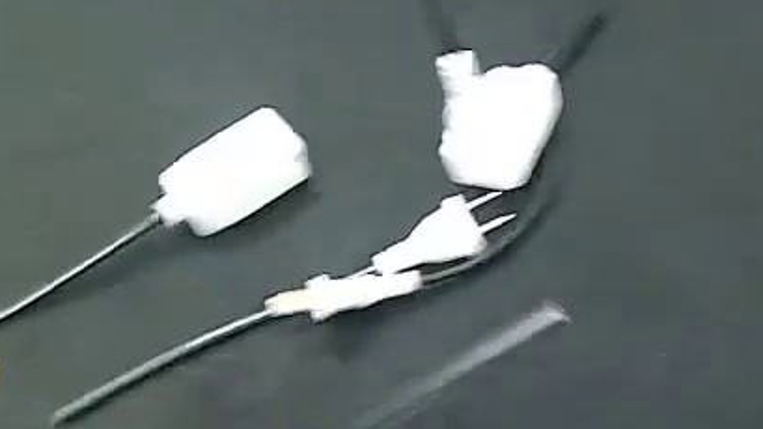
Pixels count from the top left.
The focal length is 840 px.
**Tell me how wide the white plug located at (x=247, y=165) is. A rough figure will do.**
0.03 m

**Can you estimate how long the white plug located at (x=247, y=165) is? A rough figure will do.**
0.06 m

